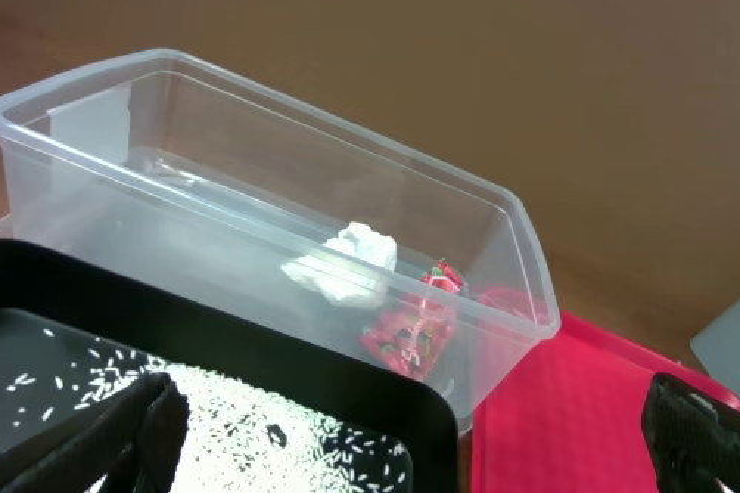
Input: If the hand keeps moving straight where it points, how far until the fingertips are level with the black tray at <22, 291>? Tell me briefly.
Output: About 14.2 centimetres, forward only.
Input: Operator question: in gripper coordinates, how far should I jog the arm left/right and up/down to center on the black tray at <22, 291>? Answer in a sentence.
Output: Move 21.1 centimetres to the left and 7.0 centimetres down.
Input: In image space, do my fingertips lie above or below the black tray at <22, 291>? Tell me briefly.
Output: In the camera image, the fingertips are below the black tray at <22, 291>.
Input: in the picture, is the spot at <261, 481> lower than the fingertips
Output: Yes.
